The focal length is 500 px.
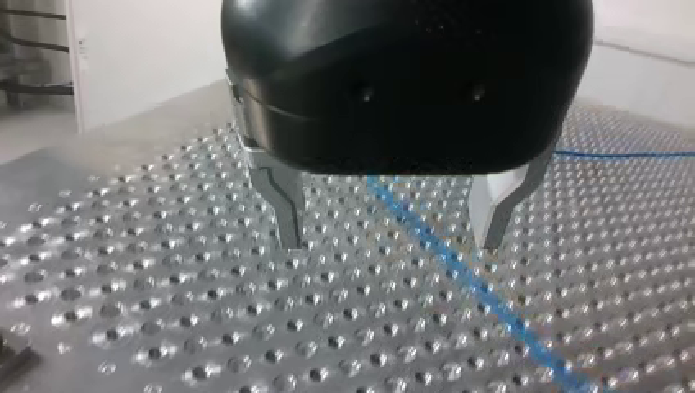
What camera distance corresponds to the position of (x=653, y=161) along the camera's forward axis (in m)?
0.518

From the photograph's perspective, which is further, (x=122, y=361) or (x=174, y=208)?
(x=174, y=208)

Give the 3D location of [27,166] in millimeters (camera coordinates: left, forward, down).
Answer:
(191, 292, -27)

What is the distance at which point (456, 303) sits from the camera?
256mm

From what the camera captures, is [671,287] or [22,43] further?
[22,43]

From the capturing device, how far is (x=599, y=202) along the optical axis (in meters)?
0.401

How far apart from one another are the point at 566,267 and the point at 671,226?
144 mm

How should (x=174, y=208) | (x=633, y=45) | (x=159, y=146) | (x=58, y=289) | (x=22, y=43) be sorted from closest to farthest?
(x=58, y=289)
(x=174, y=208)
(x=159, y=146)
(x=633, y=45)
(x=22, y=43)

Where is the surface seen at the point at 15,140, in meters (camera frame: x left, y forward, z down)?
(1.124, 1.660, -0.240)

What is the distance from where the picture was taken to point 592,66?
107.9 centimetres

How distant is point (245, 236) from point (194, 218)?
0.031m

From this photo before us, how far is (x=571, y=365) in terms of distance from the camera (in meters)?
0.232

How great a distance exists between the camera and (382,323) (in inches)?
9.19

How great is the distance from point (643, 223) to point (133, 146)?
1.232 ft

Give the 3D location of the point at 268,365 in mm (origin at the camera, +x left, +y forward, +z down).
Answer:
(34, 200, 62)

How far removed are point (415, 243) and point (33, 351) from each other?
0.643 ft

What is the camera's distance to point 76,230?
24.9 centimetres

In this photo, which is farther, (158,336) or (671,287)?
(671,287)

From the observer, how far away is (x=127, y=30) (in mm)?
1431

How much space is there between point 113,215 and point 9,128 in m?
1.818

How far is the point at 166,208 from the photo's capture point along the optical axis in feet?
0.920

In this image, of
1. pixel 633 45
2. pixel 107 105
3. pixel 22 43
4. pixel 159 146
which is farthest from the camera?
pixel 22 43
